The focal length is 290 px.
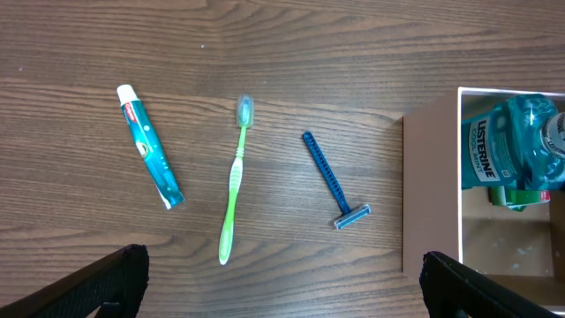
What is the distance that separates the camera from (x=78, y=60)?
0.330 meters

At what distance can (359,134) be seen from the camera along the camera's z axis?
1.116ft

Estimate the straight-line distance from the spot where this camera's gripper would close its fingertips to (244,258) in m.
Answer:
0.239

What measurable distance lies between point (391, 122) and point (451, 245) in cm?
16.0

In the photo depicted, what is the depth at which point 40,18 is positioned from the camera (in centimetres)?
33.3

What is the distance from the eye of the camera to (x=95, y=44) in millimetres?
333

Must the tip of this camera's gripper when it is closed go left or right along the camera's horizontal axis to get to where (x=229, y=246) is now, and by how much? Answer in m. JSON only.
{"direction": "left", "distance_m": 0.058}

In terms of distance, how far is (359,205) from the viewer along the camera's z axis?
33.2 centimetres

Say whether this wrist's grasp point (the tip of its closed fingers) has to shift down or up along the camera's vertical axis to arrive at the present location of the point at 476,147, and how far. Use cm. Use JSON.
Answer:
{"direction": "up", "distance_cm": 4.5}

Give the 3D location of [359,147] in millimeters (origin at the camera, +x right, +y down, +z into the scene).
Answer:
(90, -14, 339)

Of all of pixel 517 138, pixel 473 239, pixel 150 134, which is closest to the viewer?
pixel 517 138

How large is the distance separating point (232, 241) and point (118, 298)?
243mm

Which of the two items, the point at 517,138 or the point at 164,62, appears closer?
the point at 517,138

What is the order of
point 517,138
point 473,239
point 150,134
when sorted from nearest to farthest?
point 517,138
point 150,134
point 473,239

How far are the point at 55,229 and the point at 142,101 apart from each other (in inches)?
6.63

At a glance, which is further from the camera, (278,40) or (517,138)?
(278,40)

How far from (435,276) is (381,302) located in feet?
0.896

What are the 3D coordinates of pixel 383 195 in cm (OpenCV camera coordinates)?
(11.7, 4.2, 33.4)

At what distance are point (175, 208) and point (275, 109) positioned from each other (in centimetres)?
16.0

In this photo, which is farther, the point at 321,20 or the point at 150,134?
the point at 321,20

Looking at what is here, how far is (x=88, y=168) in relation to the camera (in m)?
0.318

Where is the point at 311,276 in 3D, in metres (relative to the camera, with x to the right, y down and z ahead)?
(0.031, 0.130, 0.320)

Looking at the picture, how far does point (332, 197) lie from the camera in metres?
0.330

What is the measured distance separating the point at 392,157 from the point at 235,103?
0.196 m

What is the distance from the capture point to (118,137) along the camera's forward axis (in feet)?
1.061

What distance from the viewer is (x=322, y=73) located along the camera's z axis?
0.346m

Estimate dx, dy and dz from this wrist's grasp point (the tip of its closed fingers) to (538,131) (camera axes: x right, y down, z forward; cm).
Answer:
(18.5, -5.4, 10.9)
